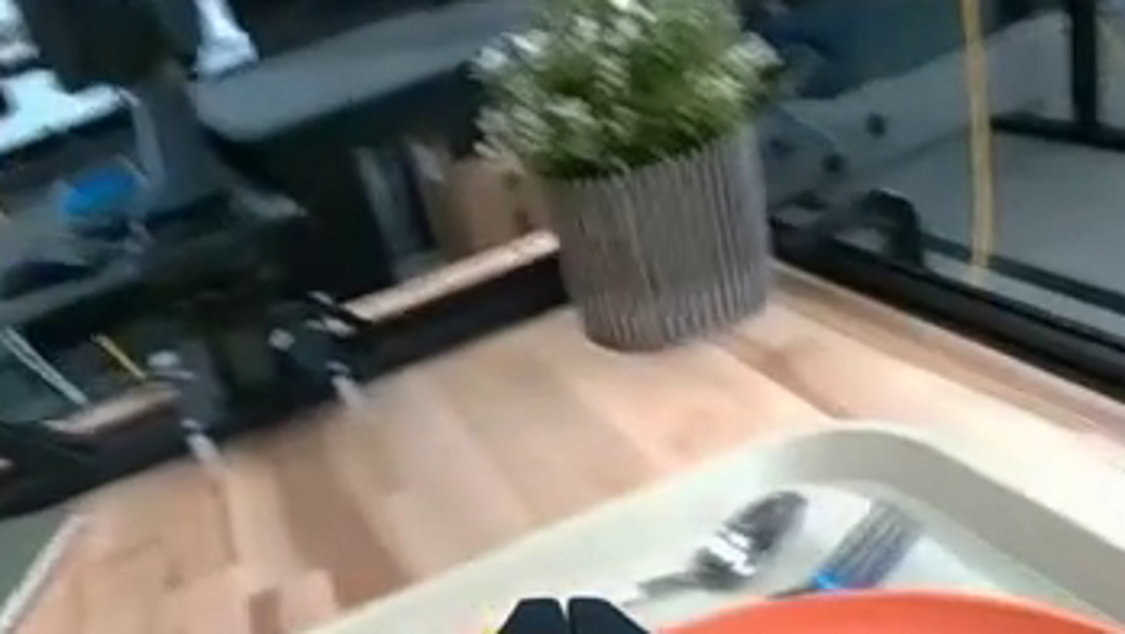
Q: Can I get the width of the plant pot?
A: That'd be about 13.4 centimeters.
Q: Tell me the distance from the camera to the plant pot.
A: Somewhere near 64.9 centimeters.
